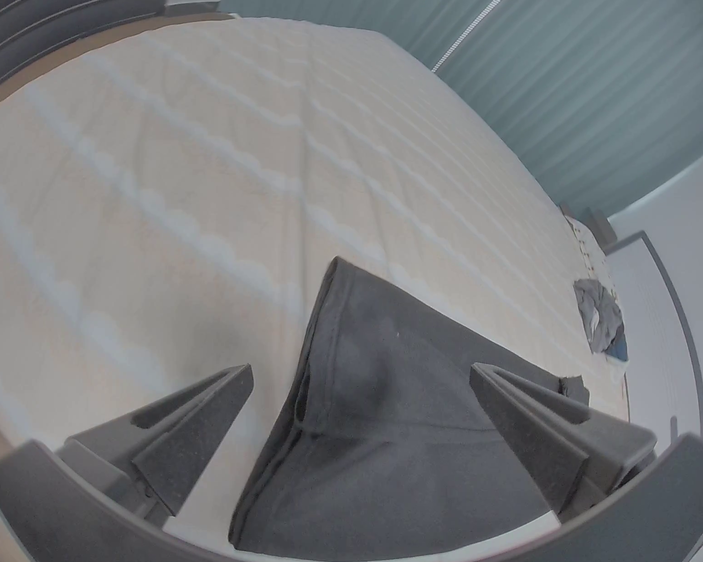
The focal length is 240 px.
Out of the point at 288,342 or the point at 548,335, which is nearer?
the point at 288,342

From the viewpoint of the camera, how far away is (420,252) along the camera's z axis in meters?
0.232

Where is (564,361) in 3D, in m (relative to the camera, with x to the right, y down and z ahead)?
(0.405, 0.166, 0.349)

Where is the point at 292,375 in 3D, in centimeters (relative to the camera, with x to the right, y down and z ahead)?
(-3.4, 5.4, 13.0)

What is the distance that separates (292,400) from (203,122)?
21.6 cm

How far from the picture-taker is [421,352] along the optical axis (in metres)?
0.188

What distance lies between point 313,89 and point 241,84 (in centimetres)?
10.0

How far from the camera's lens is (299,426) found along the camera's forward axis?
0.379ft

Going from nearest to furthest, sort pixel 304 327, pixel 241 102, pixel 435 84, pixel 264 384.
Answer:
1. pixel 264 384
2. pixel 304 327
3. pixel 241 102
4. pixel 435 84

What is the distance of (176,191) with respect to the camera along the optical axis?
12.5cm

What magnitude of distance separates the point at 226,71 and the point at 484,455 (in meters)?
0.472

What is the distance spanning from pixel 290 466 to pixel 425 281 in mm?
183

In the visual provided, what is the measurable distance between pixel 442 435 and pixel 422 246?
17.5 centimetres

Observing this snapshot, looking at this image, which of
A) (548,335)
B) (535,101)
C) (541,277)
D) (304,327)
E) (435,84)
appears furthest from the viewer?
(535,101)

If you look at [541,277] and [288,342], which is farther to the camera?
[541,277]

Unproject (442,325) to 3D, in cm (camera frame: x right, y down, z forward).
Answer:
(8.4, 4.3, 21.2)

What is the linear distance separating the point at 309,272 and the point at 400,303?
8.1 cm

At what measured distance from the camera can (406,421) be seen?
0.155 metres

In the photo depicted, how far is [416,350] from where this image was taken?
186 millimetres

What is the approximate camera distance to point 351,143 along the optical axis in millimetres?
237

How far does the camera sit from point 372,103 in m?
0.313

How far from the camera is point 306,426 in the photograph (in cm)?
11.7

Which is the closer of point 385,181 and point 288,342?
point 288,342
